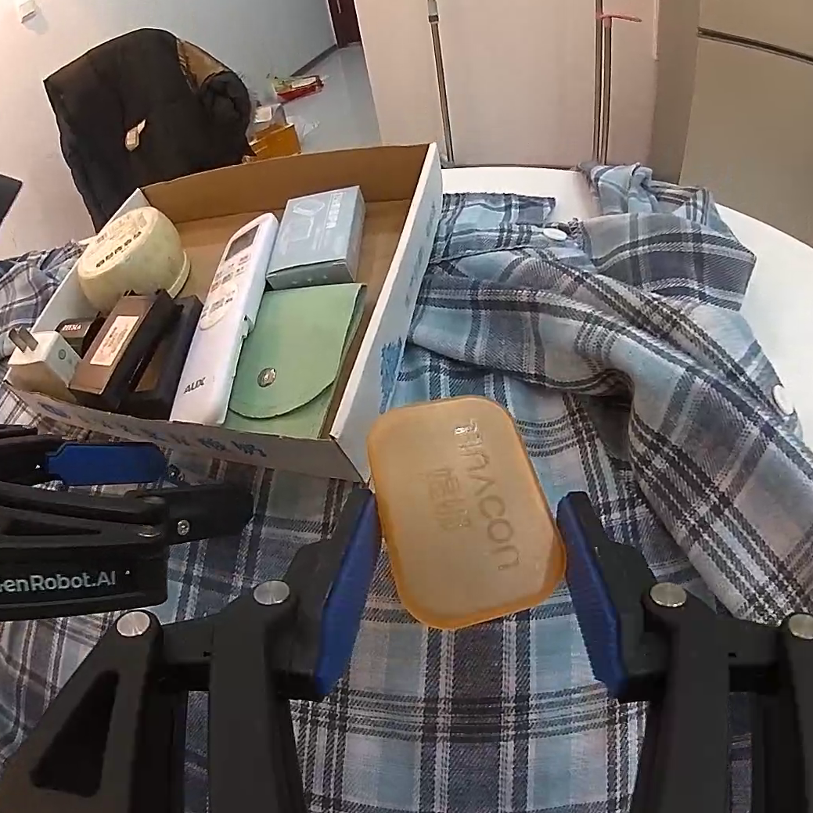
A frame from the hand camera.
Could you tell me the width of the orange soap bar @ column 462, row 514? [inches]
Best guess: 1.6 in.
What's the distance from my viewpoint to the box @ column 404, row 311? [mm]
209 mm or so.
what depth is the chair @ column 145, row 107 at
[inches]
It's about 39.4 in away.
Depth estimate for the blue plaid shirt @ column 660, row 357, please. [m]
0.147 m.
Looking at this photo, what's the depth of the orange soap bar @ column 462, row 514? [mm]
About 112 mm from the camera.
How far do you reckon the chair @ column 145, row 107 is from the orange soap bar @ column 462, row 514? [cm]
Roughly 151.5 cm.
